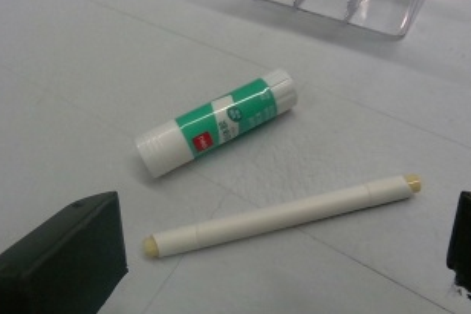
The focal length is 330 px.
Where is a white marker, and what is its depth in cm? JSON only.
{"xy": [282, 215], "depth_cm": 17.4}
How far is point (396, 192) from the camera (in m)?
0.17
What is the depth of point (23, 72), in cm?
25.5
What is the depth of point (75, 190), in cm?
20.3
